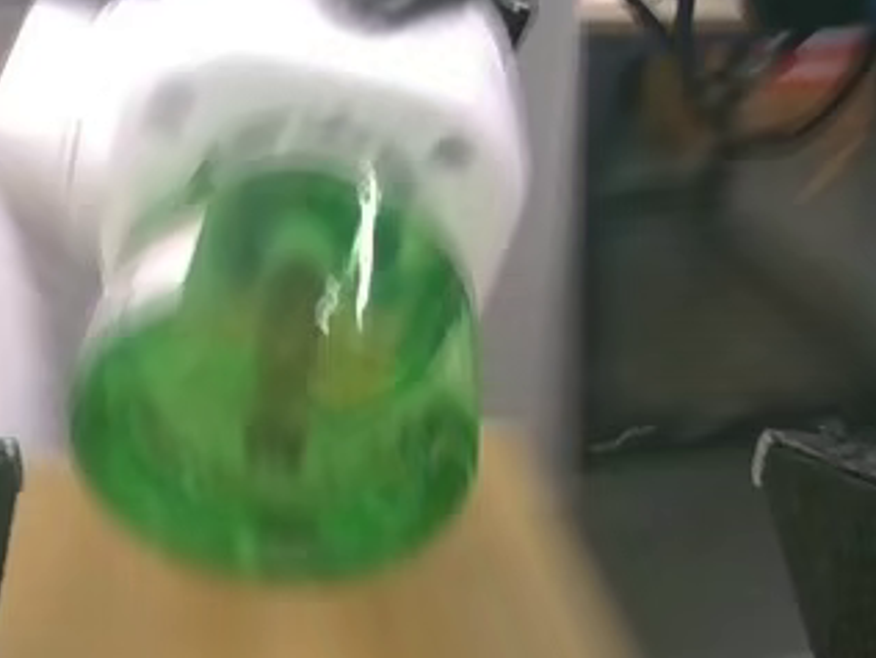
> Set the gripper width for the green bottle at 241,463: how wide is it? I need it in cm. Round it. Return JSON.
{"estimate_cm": 4}
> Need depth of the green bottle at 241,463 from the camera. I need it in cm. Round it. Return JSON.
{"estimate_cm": 12}
